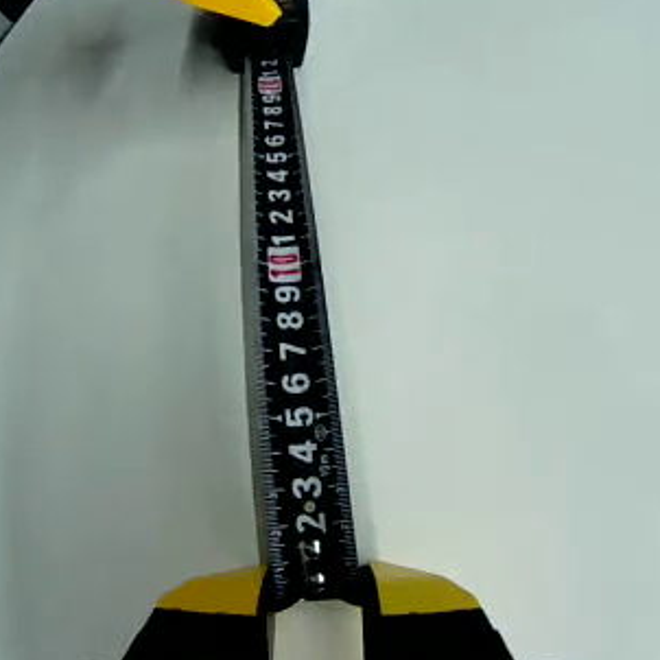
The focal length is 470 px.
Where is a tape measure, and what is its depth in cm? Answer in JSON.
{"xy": [298, 429], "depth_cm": 13.0}
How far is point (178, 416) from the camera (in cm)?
14.5
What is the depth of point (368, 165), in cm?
17.9
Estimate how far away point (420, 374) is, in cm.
14.8
